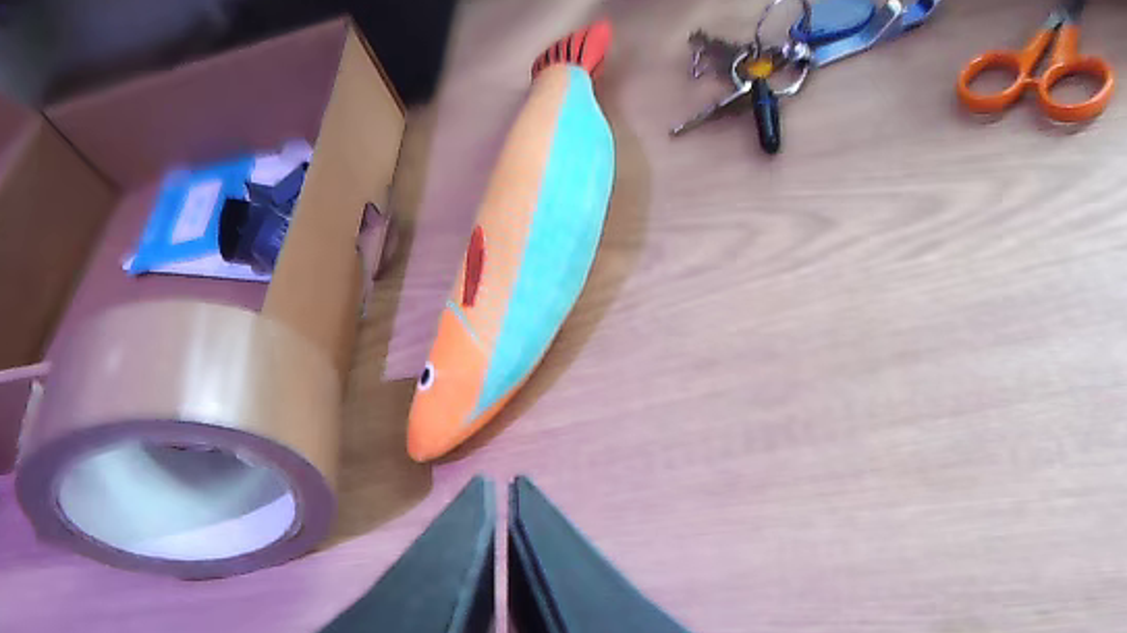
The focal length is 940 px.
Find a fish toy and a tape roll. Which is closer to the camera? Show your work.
Fish toy: at (513, 250), depth: about 35.3 cm
Tape roll: at (183, 438), depth: about 30.3 cm
Comparison: 30.3 < 35.3
Closer to the camera: tape roll
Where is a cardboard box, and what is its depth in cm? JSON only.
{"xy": [337, 202], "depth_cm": 42.8}
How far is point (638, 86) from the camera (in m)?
0.47
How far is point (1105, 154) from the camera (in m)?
0.34
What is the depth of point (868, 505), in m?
0.30
